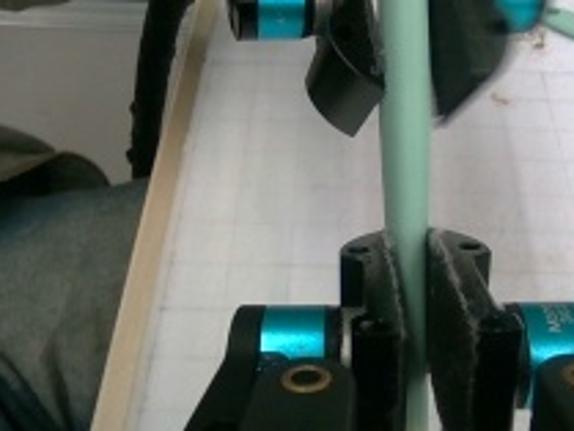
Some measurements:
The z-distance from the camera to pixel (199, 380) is 209 mm.
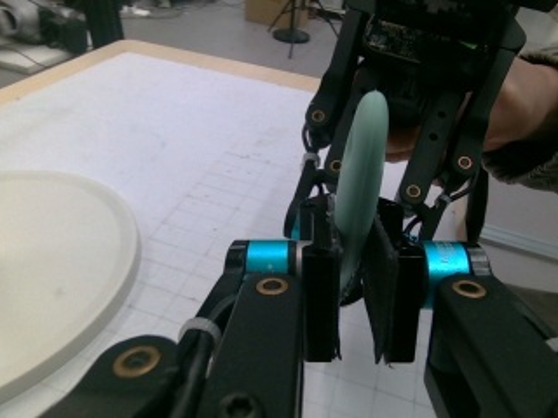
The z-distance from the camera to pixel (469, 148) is 136 mm.
